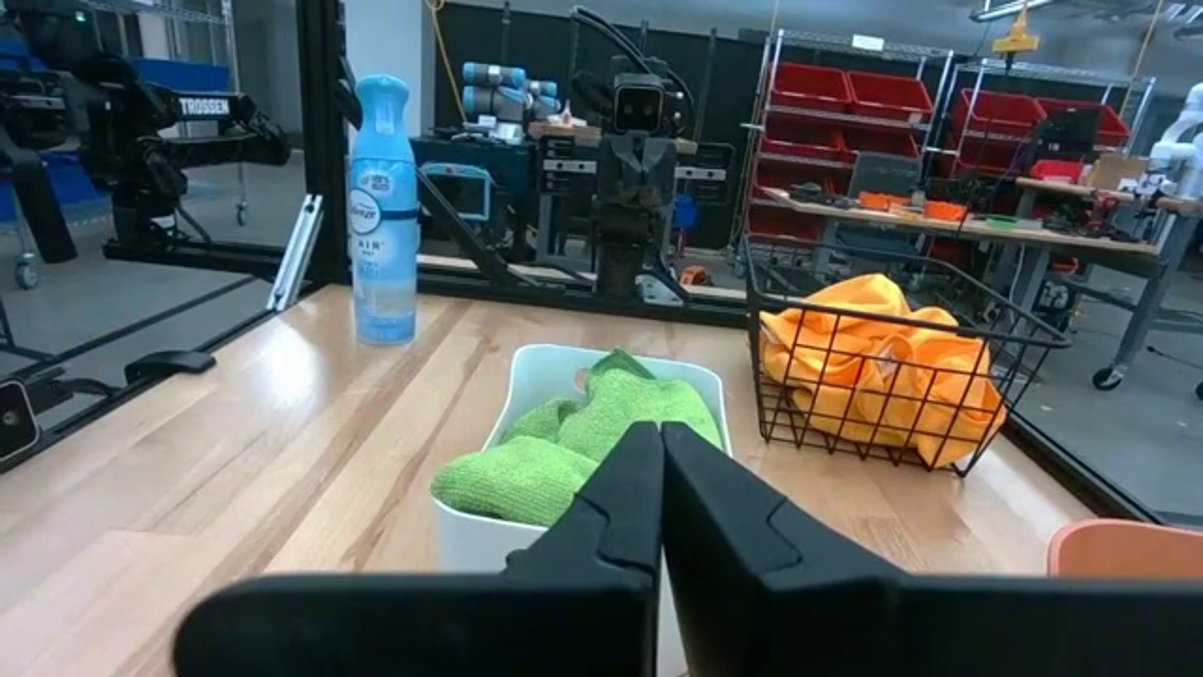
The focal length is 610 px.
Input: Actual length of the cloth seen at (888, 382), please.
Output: 0.185 meters.
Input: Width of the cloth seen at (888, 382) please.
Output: 0.112 meters.
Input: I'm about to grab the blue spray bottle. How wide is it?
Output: 0.060 meters.
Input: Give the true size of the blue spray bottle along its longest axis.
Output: 0.239 meters.
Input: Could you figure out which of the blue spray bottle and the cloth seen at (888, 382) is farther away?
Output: The blue spray bottle.
